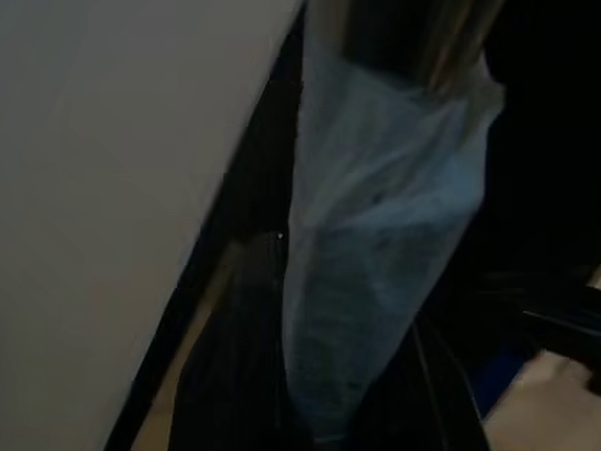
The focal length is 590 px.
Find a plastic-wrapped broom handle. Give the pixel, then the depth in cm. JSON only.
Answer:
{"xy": [378, 284], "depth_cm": 5.9}

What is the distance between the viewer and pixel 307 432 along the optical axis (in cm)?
7.2

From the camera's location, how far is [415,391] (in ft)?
0.219

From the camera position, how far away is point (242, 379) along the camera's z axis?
6.6 centimetres

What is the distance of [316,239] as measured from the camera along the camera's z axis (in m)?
0.058

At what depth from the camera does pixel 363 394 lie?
69mm

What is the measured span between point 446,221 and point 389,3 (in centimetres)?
2.2

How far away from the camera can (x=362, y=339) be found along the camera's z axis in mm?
63

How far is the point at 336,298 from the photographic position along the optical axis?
2.37 inches

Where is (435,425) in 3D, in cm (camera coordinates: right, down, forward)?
(1.4, 2.1, 6.4)

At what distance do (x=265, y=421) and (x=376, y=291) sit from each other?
0.062 ft

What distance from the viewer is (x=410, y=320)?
0.210 feet

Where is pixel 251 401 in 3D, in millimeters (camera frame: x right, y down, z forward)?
(-5, 19, 65)

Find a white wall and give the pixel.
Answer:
(25, 166)

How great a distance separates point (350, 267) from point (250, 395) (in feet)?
0.062
